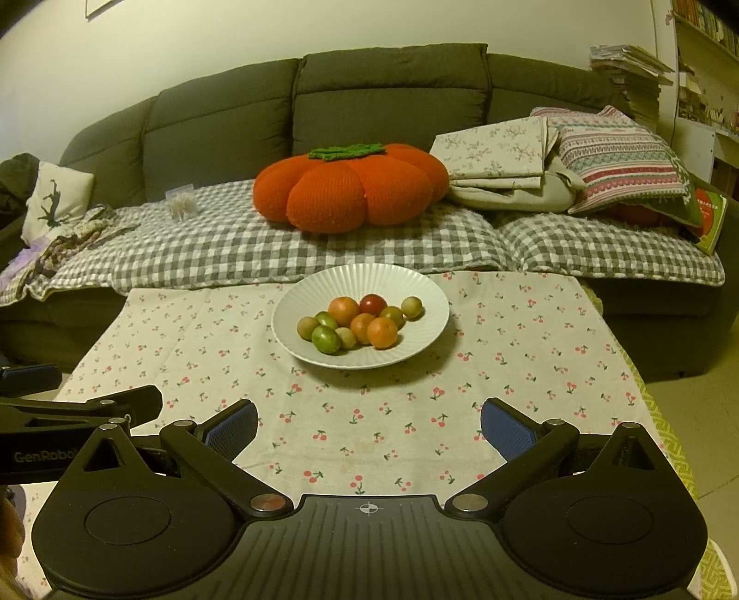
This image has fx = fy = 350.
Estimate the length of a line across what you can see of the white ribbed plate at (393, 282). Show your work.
Physical size ≈ 21.2 cm
Edge pixels: (272, 316), (448, 316)
Size in the image = 448 − 272 = 176 px
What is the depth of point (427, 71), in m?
0.806
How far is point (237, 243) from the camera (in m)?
0.558
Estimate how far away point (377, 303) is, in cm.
43.1
